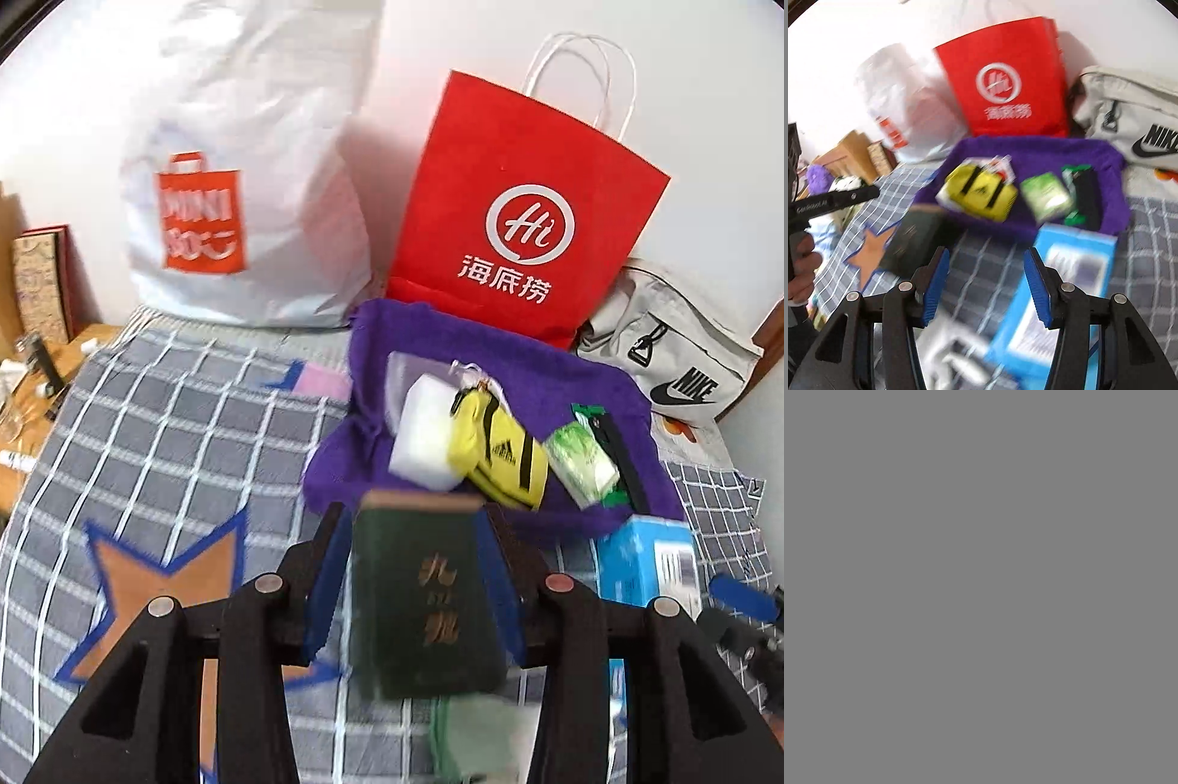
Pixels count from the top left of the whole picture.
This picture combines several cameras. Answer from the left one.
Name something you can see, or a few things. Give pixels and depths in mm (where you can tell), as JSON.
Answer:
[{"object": "purple towel", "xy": [547, 367], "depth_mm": 395}, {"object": "white foam block", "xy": [428, 431], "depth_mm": 268}, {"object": "green tissue packet", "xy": [582, 461], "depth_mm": 298}, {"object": "yellow pouch", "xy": [500, 449], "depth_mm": 277}, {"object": "checked bedspread", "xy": [166, 435], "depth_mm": 254}, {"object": "black watch strap", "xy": [621, 457]}]

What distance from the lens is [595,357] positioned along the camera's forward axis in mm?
431

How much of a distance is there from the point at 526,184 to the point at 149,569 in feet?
1.372

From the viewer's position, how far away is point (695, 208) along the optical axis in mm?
343

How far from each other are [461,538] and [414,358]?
0.193 metres

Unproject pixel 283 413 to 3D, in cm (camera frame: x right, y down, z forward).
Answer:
(-8.9, 1.6, 29.5)

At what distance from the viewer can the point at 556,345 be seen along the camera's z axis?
0.405 m

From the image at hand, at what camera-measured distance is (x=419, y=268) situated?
36.2 centimetres

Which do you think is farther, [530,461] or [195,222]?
[530,461]

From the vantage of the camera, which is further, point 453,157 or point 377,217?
point 377,217

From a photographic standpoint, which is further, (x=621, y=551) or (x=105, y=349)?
(x=105, y=349)

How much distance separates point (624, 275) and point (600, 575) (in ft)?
1.115

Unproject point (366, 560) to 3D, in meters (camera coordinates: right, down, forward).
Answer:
(-0.014, 0.088, 0.182)

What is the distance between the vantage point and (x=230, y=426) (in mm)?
275

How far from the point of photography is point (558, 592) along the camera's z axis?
6.9cm

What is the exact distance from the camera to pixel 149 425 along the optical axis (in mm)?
254

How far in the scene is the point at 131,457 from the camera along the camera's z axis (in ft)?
0.766

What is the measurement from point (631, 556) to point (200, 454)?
345 mm
